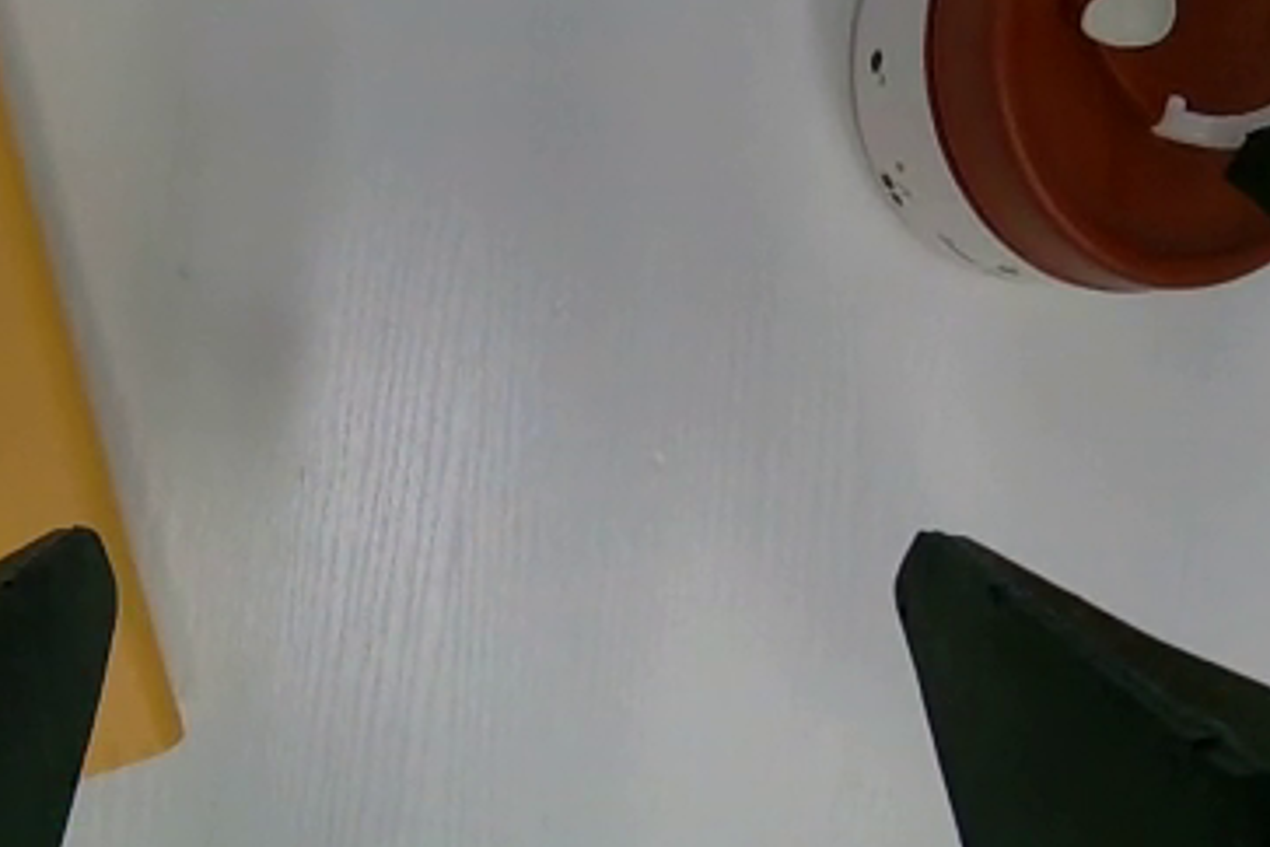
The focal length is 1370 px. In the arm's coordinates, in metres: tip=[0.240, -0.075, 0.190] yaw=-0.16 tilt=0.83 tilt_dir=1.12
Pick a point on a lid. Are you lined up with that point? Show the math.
Lid: at (1093, 103)
Going straight down, the gripper lands at: (294, 414)
Offset right in the image ≈ 0.170 m
Offset up in the image ≈ 0.073 m
Image right, in the arm's axes = (cos(yaw), sin(yaw)) = (cos(-0.16), sin(-0.16)) = (0.987, -0.159)
Image up, in the arm's axes = (-sin(yaw), cos(yaw)) = (0.159, 0.987)
Move = offset right · image right + offset up · image up = 0.170 · (0.987, -0.159) + 0.073 · (0.159, 0.987) = (0.179, 0.045) m
Goal = tip + move = (0.240, -0.075) + (0.179, 0.045) = (0.419, -0.030) m
Distance to move = √(0.179² + 0.045²) = 0.185 m
Lined up (within 0.02 m)? 0.185 ≥ 0.02, so no
